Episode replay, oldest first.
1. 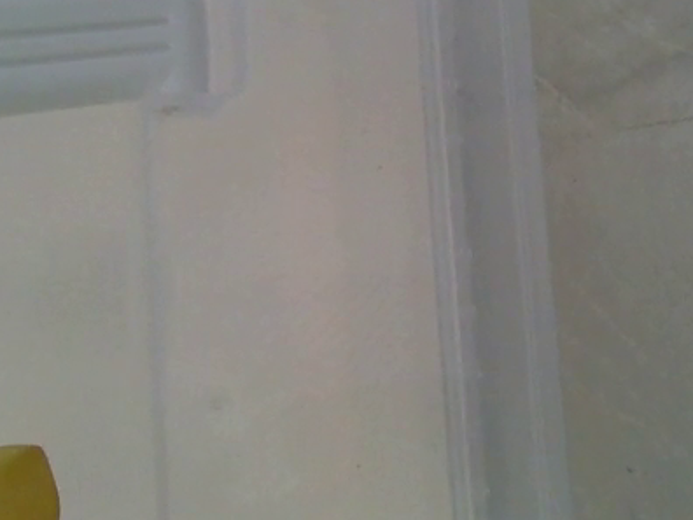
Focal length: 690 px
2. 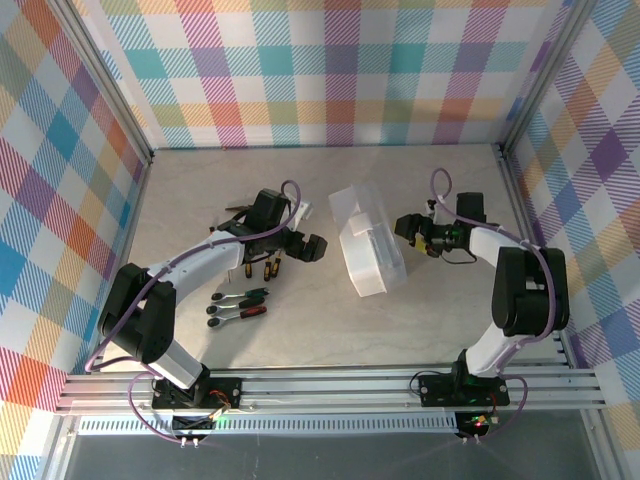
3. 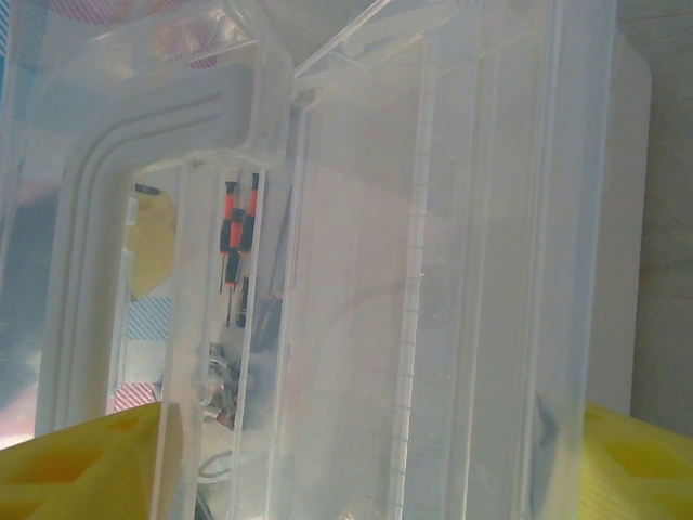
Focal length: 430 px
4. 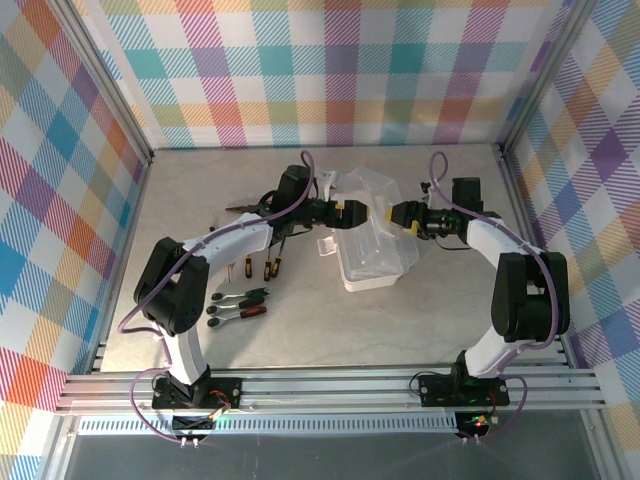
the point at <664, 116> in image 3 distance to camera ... 16.6 cm
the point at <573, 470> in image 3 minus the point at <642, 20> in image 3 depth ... -11.2 cm
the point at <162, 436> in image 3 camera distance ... 7.4 cm
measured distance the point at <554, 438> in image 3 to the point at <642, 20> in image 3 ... 19.2 cm
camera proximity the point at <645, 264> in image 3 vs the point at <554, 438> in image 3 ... the point at <554, 438> in image 3
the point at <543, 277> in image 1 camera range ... 16.9 cm
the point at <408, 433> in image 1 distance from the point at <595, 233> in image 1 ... 7.3 cm
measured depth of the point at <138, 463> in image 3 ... 6.8 cm
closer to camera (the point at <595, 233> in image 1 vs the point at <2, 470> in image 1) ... the point at <2, 470> in image 1
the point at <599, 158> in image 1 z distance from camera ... 15.4 cm
